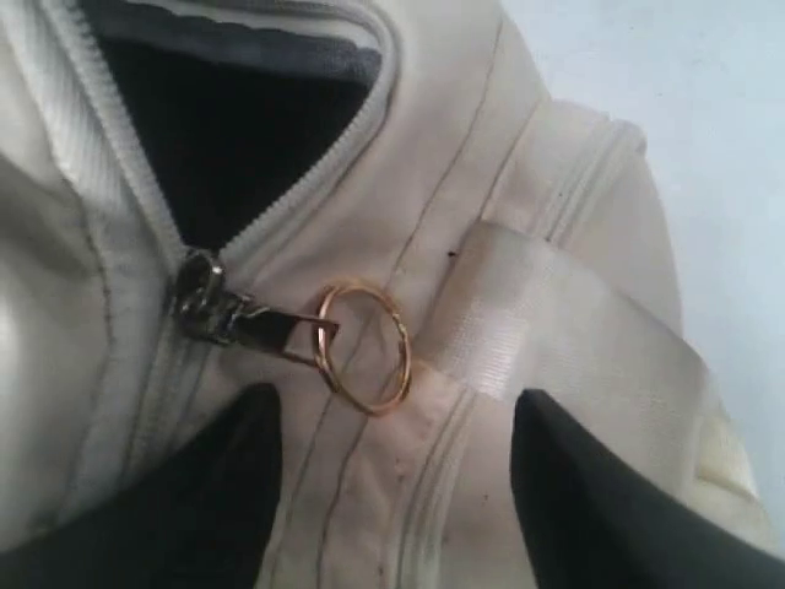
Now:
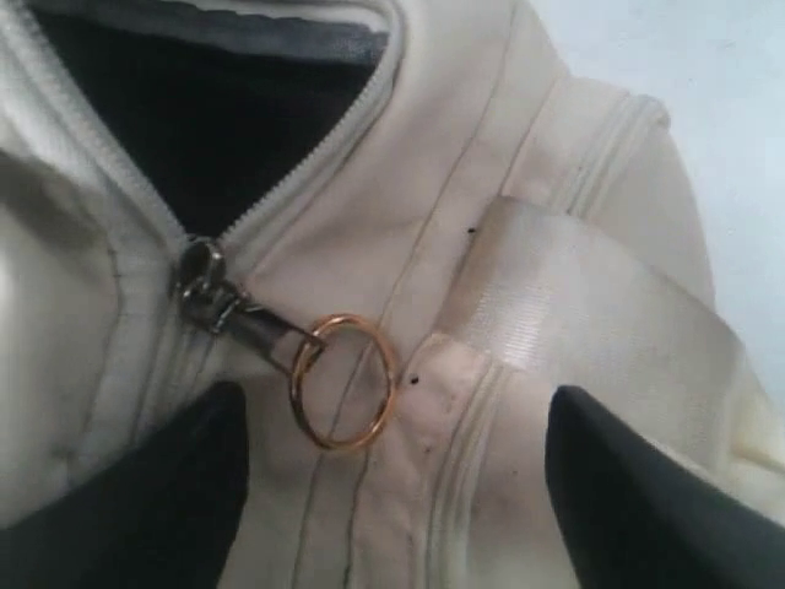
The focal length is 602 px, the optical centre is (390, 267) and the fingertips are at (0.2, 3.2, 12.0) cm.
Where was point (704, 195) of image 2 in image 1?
[668, 212]
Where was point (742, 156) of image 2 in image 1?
[706, 174]
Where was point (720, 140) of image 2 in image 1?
[685, 157]
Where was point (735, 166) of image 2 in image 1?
[699, 183]
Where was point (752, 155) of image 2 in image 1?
[715, 172]
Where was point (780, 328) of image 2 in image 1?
[736, 346]
